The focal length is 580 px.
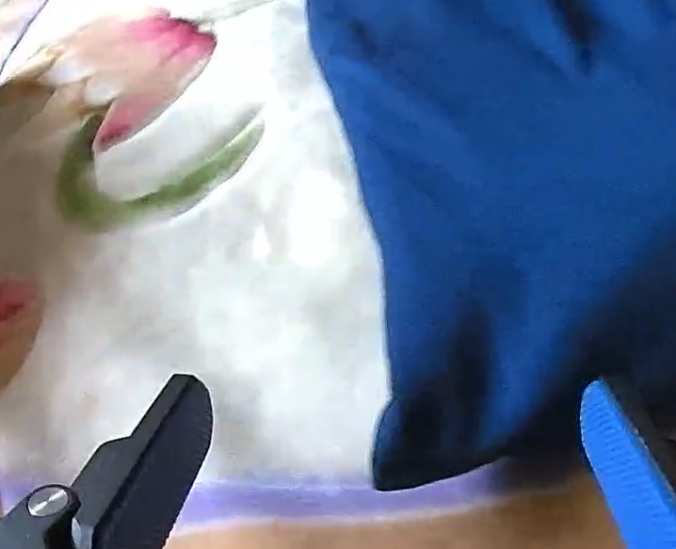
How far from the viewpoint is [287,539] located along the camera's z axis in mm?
133

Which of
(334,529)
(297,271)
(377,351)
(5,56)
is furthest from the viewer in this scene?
(5,56)

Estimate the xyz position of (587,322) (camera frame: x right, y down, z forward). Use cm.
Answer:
(5.8, 1.2, 12.7)

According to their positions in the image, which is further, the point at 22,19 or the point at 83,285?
the point at 22,19

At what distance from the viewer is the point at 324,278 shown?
0.192m

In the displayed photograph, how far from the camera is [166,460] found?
0.092 m

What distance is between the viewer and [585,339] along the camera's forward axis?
0.126 metres

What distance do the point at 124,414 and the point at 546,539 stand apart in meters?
0.124

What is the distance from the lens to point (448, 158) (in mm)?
167

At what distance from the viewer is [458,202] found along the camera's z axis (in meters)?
0.155

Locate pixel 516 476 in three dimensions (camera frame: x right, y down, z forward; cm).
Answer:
(4.4, 5.2, 13.7)

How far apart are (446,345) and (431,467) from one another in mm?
29

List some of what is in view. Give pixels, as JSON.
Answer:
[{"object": "dark blue garment", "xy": [646, 161]}]

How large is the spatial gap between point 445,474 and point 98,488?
0.083 meters

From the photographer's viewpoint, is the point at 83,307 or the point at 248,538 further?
the point at 83,307

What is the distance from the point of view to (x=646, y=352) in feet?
0.417

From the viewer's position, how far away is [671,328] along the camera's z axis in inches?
4.99
